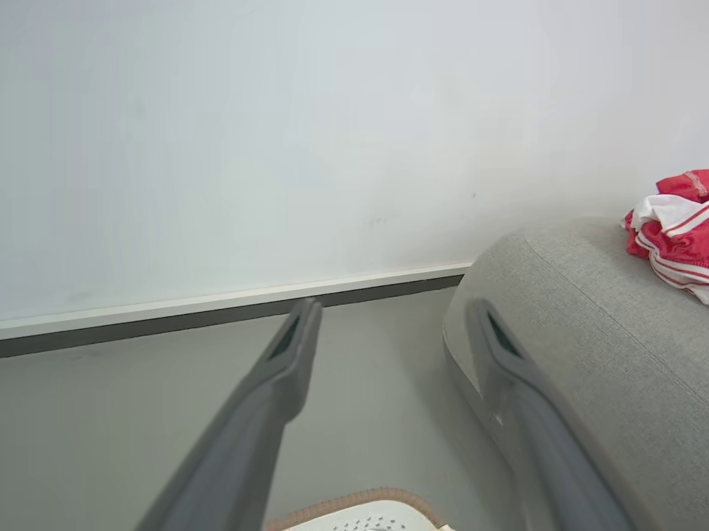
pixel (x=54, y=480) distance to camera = 17.8 in
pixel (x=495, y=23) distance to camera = 20.8 in
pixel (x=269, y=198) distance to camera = 22.8 in
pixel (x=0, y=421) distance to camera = 19.5 in
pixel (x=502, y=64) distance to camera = 22.5 in
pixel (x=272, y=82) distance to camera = 18.9 in
